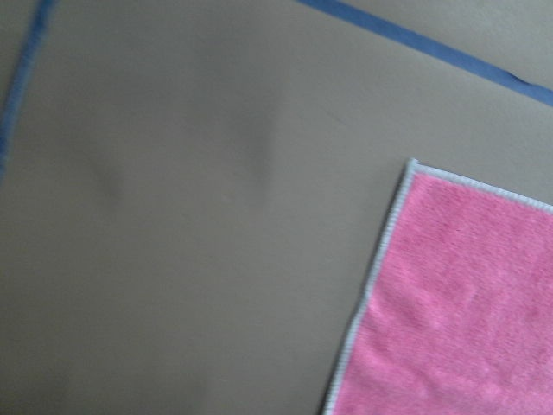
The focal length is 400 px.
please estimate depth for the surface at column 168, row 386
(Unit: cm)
27.5 cm
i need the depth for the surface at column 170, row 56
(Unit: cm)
24.7 cm
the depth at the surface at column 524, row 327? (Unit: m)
0.292 m
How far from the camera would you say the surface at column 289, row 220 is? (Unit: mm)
268 mm
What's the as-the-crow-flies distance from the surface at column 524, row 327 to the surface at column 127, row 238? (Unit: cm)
28.7 cm
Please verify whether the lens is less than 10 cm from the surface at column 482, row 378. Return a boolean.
false
